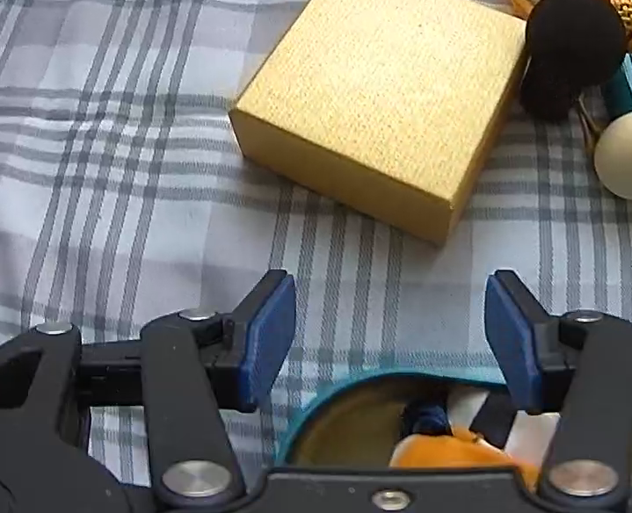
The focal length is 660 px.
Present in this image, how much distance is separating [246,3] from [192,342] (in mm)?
226

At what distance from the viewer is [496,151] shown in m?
0.247

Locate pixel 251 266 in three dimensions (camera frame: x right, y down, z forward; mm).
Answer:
(-23, 4, 239)

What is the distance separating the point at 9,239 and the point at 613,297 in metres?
0.238

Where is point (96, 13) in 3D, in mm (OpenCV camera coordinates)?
(-109, -112, 289)

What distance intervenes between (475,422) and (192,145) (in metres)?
0.151

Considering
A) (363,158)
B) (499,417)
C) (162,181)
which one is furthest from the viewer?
(162,181)

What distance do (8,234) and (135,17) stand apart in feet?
0.388

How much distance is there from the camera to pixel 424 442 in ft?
0.616

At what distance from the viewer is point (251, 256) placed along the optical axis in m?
0.241

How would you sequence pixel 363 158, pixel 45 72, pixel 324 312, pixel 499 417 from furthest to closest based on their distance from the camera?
pixel 45 72 → pixel 324 312 → pixel 363 158 → pixel 499 417

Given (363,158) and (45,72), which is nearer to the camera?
(363,158)

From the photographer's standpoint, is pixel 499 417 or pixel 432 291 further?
pixel 432 291

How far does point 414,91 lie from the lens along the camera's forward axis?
220 millimetres

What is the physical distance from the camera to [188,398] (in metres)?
0.084

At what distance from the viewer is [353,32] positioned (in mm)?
231

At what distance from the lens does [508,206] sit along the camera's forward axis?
0.783 ft

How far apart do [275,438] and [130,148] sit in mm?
130

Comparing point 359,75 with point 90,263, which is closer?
point 359,75

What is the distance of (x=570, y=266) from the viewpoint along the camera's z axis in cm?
23.0

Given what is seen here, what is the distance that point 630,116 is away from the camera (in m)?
0.213

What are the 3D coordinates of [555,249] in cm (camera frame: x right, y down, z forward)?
(8.8, -0.1, 23.2)

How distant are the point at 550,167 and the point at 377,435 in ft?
0.397
